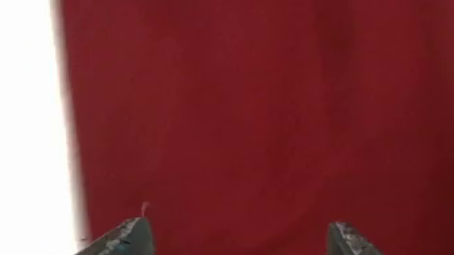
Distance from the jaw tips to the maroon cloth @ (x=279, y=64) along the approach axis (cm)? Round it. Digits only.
11
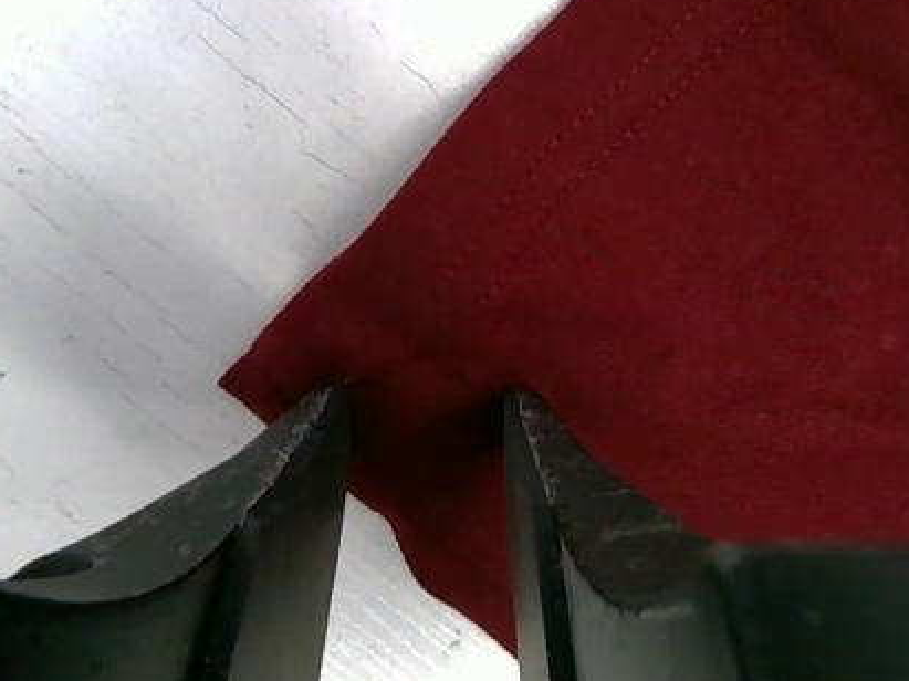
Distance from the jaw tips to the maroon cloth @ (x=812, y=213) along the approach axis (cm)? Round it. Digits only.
2
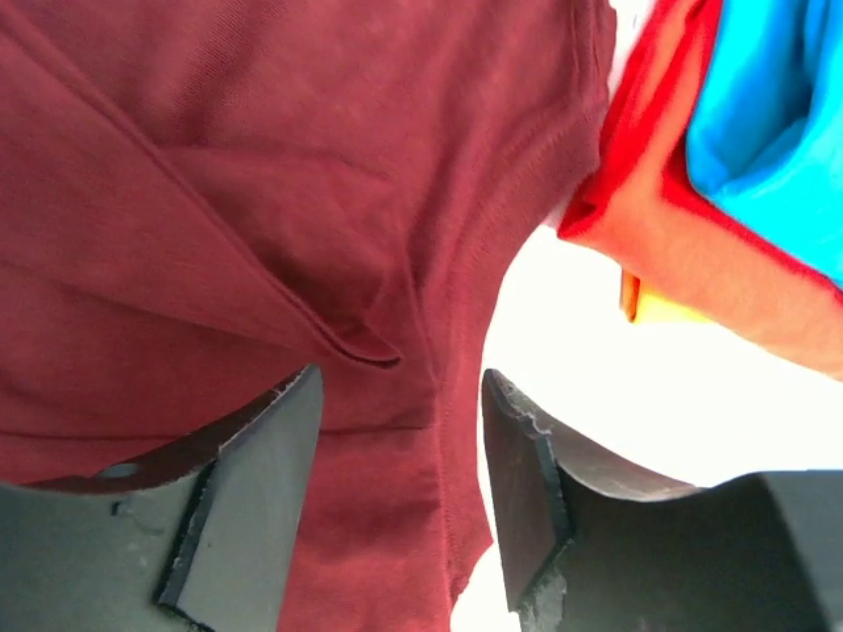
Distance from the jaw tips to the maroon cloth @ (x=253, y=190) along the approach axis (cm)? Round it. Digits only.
4
